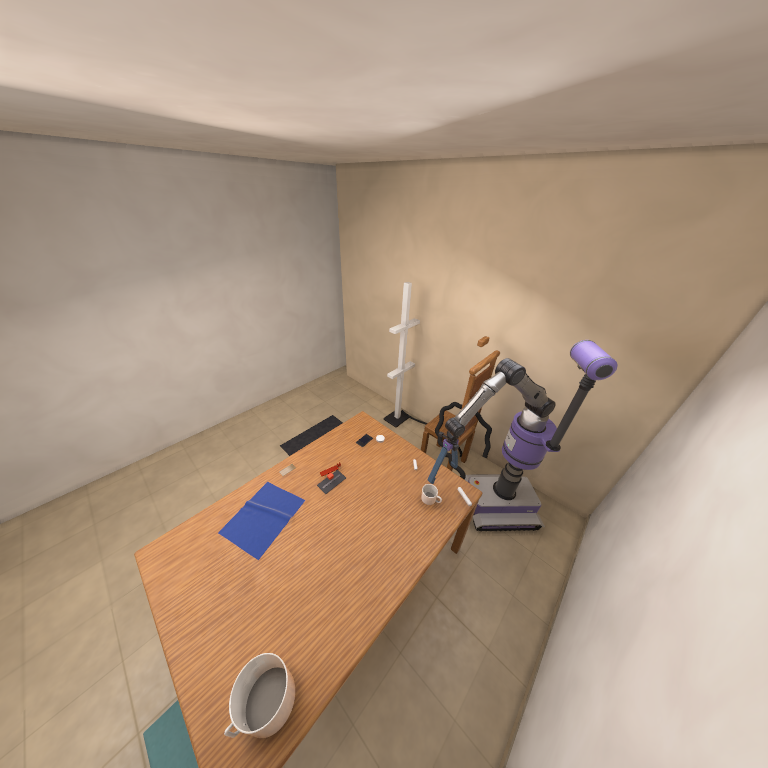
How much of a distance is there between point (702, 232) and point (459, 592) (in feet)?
8.613

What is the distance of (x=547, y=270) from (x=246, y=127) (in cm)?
196.8

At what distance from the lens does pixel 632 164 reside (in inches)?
59.14

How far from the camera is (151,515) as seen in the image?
2423 mm

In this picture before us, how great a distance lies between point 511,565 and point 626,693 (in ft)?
4.770

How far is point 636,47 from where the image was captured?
0.502m

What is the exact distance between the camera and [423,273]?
2.674 metres

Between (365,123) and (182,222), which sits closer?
(365,123)

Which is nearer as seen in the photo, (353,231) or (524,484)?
(524,484)

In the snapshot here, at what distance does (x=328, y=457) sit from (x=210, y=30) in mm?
1974

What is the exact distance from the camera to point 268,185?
2.734 metres

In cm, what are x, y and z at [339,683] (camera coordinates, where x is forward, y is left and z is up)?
(112.4, 18.1, -121.8)

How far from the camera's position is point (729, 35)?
1.498ft

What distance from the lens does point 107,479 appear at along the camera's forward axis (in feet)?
8.869

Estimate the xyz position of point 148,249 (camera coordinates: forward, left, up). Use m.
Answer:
(2.294, 1.954, 1.116)

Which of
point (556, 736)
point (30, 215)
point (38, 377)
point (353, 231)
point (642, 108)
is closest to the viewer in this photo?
point (642, 108)

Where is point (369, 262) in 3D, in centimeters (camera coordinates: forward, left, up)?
(309.7, 16.2, 136.1)

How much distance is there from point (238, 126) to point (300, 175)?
1.917 meters

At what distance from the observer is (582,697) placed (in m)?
1.054

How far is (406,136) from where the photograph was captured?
1.368 metres

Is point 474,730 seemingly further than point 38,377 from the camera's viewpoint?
No

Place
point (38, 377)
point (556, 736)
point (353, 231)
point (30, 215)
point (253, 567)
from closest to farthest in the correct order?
point (556, 736), point (253, 567), point (30, 215), point (38, 377), point (353, 231)

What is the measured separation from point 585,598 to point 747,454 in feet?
3.838
